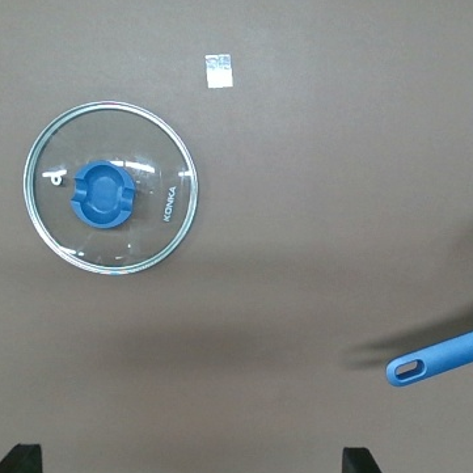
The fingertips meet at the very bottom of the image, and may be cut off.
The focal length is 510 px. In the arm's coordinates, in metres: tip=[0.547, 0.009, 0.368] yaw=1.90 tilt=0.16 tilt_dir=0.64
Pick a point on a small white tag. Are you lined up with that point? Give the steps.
Small white tag: at (218, 63)
Spot straight below the gripper: (198, 239)
Error right in the picture ≈ 0.025 m
Error up in the picture ≈ 0.172 m
Picture right, in the arm's axes = (cos(yaw), sin(yaw)) = (cos(1.90), sin(1.90)) = (-0.323, 0.946)
Picture up, in the arm's axes = (-sin(yaw), cos(yaw)) = (-0.946, -0.323)
Move = error right × picture right + error up × picture up = 0.025 × (-0.323, 0.946) + 0.172 × (-0.946, -0.323) = (-0.171, -0.032) m
Goal = tip + move = (0.547, 0.009) + (-0.171, -0.032) = (0.376, -0.023) m
Length of the move = √((-0.171)² + (-0.032)²) = 0.174 m
Lined up (within 0.02 m)? 0.174 ≥ 0.02, so no
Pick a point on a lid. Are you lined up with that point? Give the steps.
Lid: at (110, 173)
Spot straight below the gripper: (198, 239)
Error right in the picture ≈ -0.078 m
Error up in the picture ≈ 0.072 m
Picture right, in the arm's axes = (cos(yaw), sin(yaw)) = (cos(1.90), sin(1.90)) = (-0.323, 0.946)
Picture up, in the arm's axes = (-sin(yaw), cos(yaw)) = (-0.946, -0.323)
Move = error right × picture right + error up × picture up = -0.078 × (-0.323, 0.946) + 0.072 × (-0.946, -0.323) = (-0.043, -0.097) m
Goal = tip + move = (0.547, 0.009) + (-0.043, -0.097) = (0.504, -0.088) m
Length of the move = √((-0.043)² + (-0.097)²) = 0.106 m
Lined up (within 0.02 m)? 0.106 ≥ 0.02, so no
